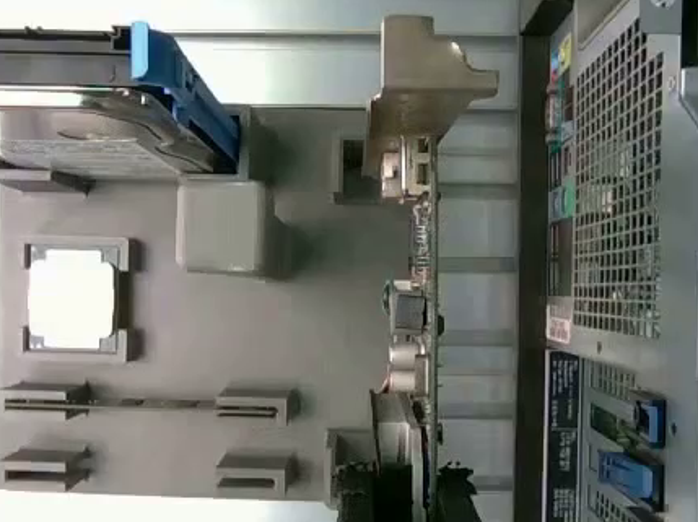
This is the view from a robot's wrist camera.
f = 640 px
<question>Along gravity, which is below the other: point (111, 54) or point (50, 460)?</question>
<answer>It's point (50, 460).</answer>
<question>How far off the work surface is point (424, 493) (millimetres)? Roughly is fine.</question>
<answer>It's 196mm up.</answer>
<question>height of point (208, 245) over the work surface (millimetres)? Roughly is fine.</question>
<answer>Its height is 141mm.</answer>
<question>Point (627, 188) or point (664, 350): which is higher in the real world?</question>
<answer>It's point (664, 350).</answer>
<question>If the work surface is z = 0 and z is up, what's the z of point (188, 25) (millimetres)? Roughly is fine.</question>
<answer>Its height is 0mm.</answer>
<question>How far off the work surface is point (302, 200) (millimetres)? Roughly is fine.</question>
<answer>Its height is 0mm.</answer>
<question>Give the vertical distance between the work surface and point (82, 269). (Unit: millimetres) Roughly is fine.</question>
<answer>It's 24mm up.</answer>
